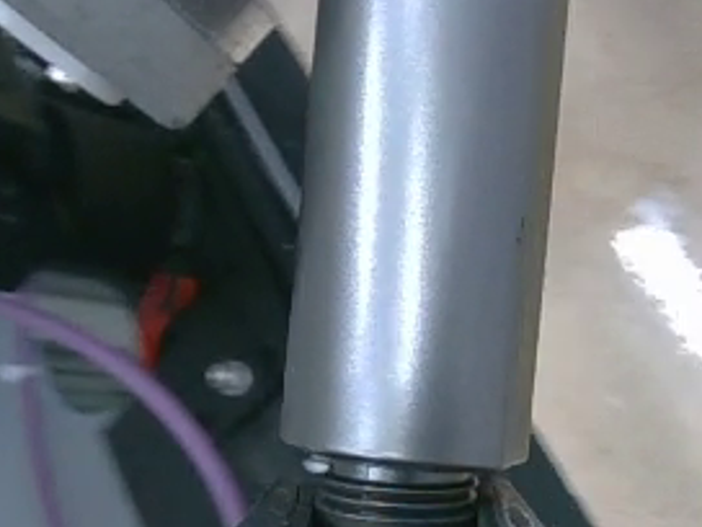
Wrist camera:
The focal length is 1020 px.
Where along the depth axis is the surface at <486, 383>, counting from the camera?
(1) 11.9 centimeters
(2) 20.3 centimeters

(1)

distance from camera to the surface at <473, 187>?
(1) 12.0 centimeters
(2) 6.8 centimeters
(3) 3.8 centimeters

(1)

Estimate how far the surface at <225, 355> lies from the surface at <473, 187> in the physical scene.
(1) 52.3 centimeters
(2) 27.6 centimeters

(2)

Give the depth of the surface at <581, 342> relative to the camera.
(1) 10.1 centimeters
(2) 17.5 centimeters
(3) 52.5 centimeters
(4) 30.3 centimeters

(4)

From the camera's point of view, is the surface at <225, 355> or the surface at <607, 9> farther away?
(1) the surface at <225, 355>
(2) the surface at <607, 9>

(1)

